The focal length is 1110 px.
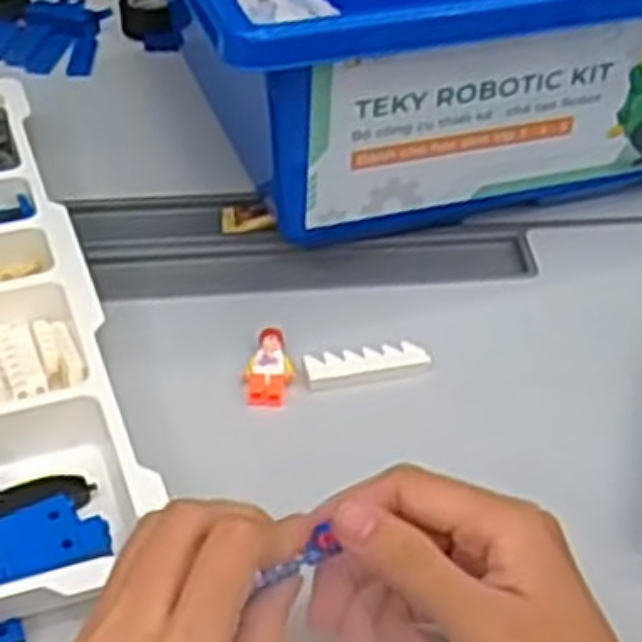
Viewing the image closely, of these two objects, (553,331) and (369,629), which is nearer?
(369,629)

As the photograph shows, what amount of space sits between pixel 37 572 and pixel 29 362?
121 millimetres

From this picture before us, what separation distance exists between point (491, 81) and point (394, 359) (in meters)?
0.144

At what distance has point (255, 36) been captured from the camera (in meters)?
0.488

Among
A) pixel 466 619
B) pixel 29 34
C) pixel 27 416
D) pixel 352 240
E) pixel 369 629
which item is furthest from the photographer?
pixel 29 34

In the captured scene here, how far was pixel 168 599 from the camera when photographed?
312 millimetres

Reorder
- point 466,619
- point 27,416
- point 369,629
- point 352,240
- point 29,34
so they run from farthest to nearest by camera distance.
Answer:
point 29,34
point 352,240
point 27,416
point 369,629
point 466,619

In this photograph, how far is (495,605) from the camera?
0.341 m

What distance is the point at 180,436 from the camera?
1.628ft

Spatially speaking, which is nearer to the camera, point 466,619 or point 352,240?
point 466,619

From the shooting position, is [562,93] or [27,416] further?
[562,93]

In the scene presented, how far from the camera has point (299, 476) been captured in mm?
484

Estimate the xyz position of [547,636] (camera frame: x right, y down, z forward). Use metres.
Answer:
(0.070, 0.098, 0.339)

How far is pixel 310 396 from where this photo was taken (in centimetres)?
51.9

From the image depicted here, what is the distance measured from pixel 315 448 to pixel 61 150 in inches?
10.84

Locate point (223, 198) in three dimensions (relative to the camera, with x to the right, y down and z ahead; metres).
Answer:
(-0.056, -0.069, 0.648)

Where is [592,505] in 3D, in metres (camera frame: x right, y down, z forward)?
(0.115, 0.078, 0.467)

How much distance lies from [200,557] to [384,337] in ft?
0.805

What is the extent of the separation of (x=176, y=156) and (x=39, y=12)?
0.202 m

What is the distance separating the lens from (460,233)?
2.029 feet

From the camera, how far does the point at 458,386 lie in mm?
524

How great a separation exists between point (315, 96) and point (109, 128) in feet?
0.676

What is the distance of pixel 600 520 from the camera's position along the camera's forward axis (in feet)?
1.519
